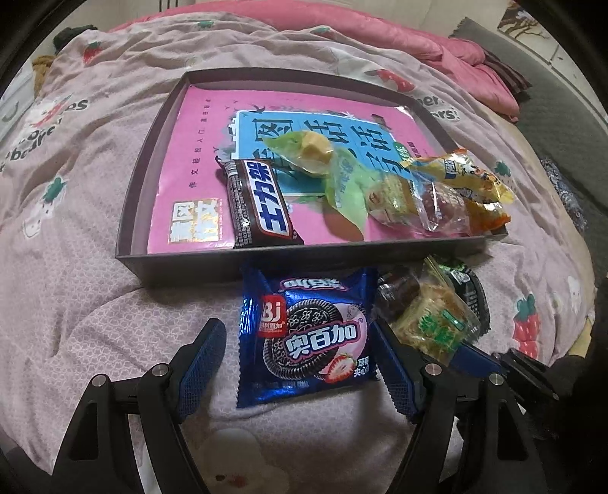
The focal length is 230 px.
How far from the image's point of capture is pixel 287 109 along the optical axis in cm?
20.6

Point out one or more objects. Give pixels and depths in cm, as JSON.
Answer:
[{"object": "blue cookie packet", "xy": [308, 336], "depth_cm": 9.9}]

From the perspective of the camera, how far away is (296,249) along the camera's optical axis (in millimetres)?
105

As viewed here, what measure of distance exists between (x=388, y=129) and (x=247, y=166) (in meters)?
0.191

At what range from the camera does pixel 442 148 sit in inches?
8.92

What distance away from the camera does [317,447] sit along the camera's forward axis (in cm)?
9.6

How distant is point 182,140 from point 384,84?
1.066 feet

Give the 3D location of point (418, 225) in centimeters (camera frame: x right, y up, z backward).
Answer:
(8.1, 2.3, -14.3)

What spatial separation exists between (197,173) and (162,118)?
6.5 cm

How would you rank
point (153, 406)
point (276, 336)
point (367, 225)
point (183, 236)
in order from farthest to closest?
point (367, 225), point (183, 236), point (276, 336), point (153, 406)

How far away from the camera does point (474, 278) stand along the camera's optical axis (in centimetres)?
14.2

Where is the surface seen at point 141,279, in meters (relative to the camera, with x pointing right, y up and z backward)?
(-0.088, -0.011, -0.109)

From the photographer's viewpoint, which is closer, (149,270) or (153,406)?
(153,406)

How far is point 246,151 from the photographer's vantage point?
0.552ft

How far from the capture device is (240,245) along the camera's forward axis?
0.393ft

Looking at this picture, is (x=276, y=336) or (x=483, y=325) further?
(x=483, y=325)

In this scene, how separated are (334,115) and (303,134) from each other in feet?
0.351

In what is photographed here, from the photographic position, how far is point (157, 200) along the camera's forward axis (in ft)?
0.438
